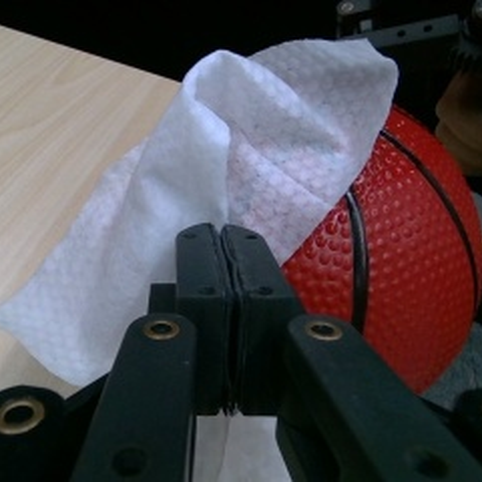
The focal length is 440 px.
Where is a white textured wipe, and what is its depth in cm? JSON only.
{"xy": [250, 157], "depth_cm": 11.8}
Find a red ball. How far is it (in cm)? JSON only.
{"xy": [382, 270], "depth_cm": 11.7}
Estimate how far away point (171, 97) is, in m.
0.342
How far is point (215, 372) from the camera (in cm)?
7.9
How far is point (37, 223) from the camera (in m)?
0.237
